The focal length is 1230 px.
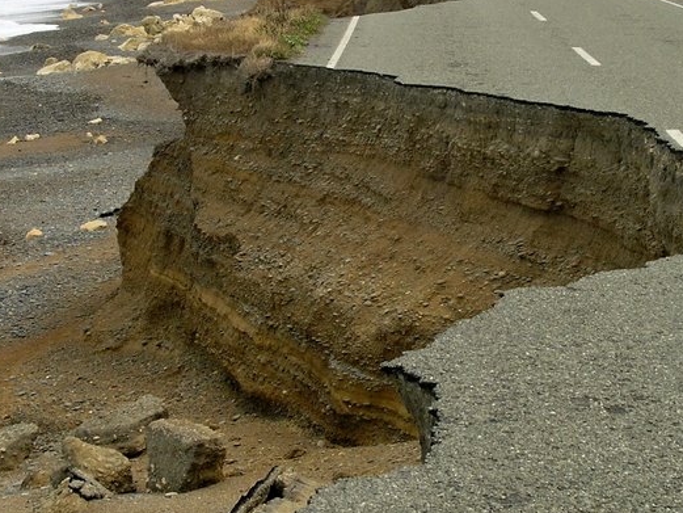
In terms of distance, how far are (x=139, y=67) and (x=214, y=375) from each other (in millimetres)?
17970

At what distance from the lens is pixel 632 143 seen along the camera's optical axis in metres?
9.82

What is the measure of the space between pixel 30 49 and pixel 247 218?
2385 centimetres

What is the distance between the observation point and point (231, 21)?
17.0 metres

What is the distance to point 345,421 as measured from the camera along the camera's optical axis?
989 centimetres

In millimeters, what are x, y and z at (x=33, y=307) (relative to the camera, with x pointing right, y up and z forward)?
(-3474, -573, 13881)

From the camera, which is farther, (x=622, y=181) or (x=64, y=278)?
(x=64, y=278)

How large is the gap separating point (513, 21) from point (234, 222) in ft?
26.2

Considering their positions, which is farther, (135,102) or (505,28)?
(135,102)

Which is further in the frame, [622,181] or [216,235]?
[216,235]

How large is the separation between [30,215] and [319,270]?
8139mm

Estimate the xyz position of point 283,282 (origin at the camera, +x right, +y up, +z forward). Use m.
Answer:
(-0.52, -0.23, 11.07)

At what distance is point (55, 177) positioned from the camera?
19741mm

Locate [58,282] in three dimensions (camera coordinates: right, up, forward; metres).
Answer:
(-3.36, -0.31, 14.59)

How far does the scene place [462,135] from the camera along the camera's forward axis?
35.6 ft

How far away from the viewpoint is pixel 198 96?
43.7 feet

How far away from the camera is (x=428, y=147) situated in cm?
1108

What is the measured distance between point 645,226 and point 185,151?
5974 mm

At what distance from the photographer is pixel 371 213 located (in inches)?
436

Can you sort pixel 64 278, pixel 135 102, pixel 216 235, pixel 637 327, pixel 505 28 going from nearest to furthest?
1. pixel 637 327
2. pixel 216 235
3. pixel 64 278
4. pixel 505 28
5. pixel 135 102

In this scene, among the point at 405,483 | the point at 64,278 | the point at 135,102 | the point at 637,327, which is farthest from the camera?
the point at 135,102

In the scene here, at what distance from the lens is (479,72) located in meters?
12.7

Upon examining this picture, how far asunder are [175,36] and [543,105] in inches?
251
